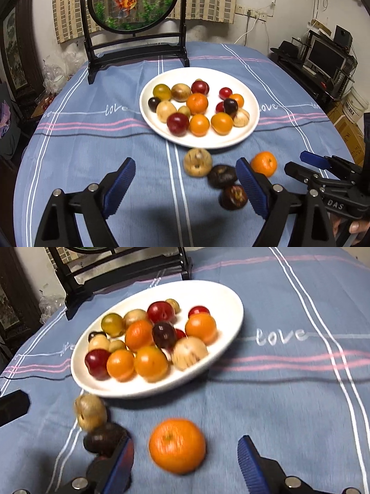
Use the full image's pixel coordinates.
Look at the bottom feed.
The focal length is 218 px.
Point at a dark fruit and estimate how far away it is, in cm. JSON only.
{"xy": [104, 440], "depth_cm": 18.0}
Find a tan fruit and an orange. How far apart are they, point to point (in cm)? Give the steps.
Tan fruit: at (90, 410), depth ≈ 20.7 cm
Orange: at (177, 450), depth ≈ 15.6 cm
Gap in the image plane ≈ 9.5 cm
Depth gap = 20.7 - 15.6 = 5.1 cm
Total distance = √(gap in the image plane² + depth gap²) = √(9.5² + 5.1²) = 10.8 cm
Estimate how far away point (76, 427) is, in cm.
24.3
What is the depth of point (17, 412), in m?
0.121
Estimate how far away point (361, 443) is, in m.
0.137
